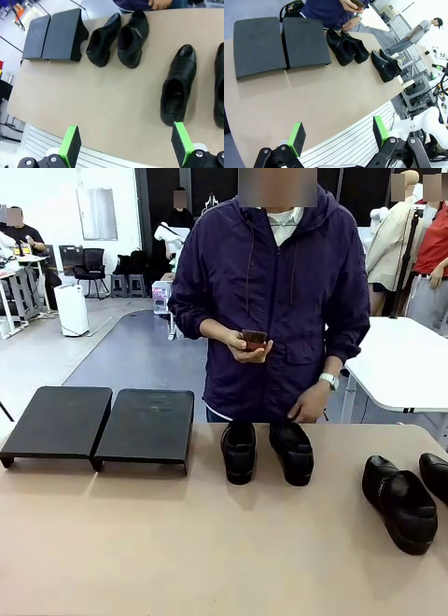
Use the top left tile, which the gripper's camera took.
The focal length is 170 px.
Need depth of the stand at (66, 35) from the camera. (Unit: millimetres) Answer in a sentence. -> In camera coordinates, the stand at (66, 35) has a depth of 757 mm.
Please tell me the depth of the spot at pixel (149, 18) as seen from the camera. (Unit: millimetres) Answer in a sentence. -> The spot at pixel (149, 18) is at a depth of 679 mm.
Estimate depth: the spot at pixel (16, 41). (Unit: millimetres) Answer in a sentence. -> The spot at pixel (16, 41) is at a depth of 3402 mm.
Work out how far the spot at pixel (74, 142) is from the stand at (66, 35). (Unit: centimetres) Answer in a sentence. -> The actual distance between the spot at pixel (74, 142) and the stand at (66, 35) is close to 71.1 cm.
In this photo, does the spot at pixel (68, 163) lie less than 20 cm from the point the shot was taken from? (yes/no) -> yes
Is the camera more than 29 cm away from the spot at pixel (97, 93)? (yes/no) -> yes
